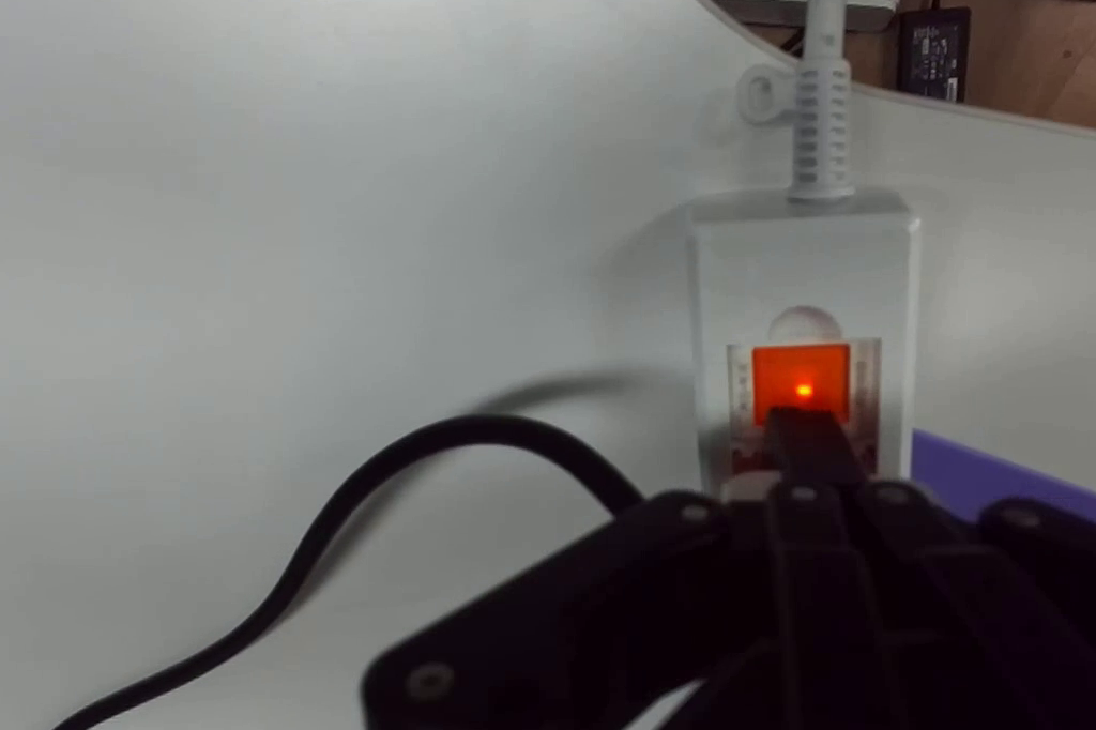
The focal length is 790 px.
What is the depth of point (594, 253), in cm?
20.5
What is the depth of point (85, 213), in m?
0.208
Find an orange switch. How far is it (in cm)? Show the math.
Pixel: (800, 371)
Edge pixels: (754, 386), (848, 382)
Apparent span = √((848 − 754)² + (386 − 382)²) = 94 px
True span ≈ 2.1 cm
Distance = focal length × true span / apparent span = 790 × 2.1 / 94 = 17.6 cm
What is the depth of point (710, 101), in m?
0.188
